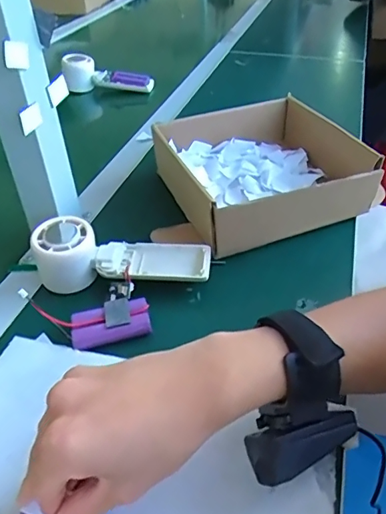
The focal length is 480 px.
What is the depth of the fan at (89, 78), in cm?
89.0
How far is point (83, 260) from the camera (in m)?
0.440
